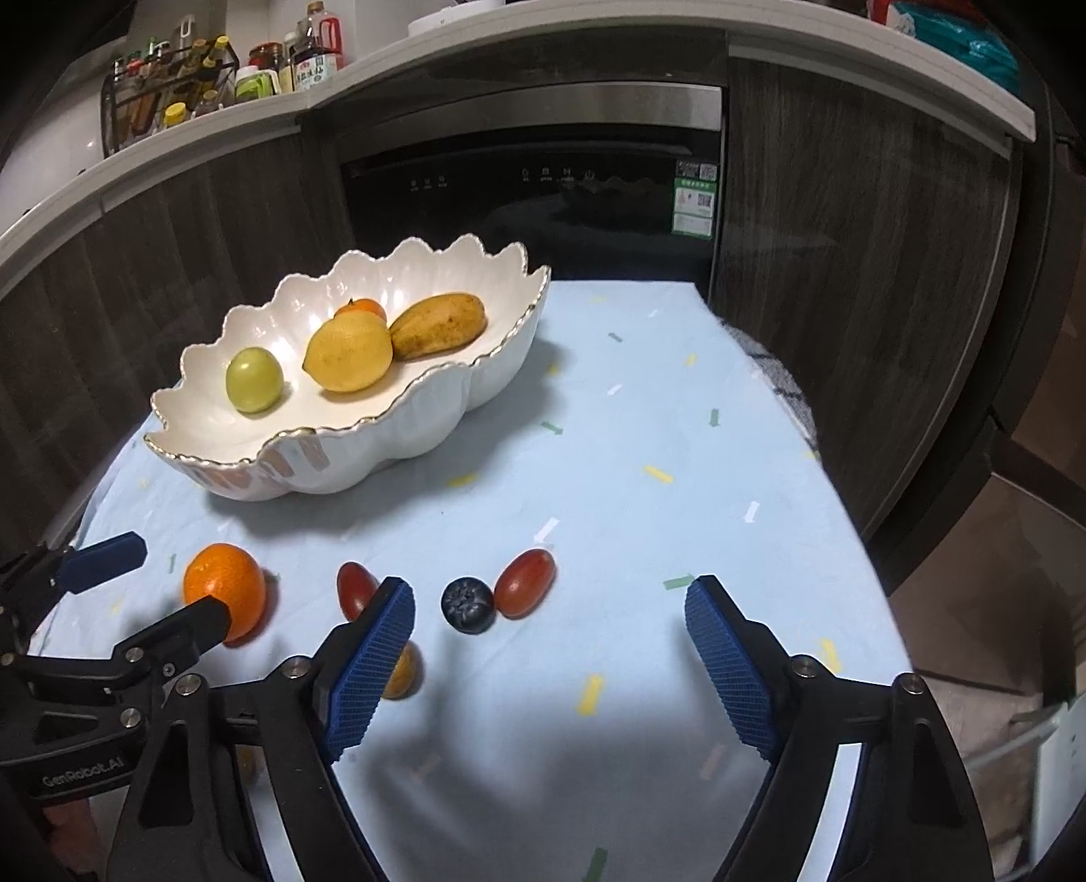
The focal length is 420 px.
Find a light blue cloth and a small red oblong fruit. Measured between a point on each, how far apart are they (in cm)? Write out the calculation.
Light blue cloth: at (499, 773), depth ≈ 11.1 cm
Small red oblong fruit: at (526, 580), depth ≈ 15.3 cm
Offset across the image ≈ 6.0 cm
Depth offset = 15.3 - 11.1 = 4.2 cm
Distance = √(offset across the image² + depth offset²) = √(6.0² + 4.2²) = 7.3 cm
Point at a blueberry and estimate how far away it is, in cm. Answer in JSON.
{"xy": [465, 598], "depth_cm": 15.0}
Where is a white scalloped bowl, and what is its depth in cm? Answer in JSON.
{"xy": [318, 442], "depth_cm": 14.4}
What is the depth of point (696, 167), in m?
0.326
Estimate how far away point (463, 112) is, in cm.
37.4
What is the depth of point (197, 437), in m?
0.202
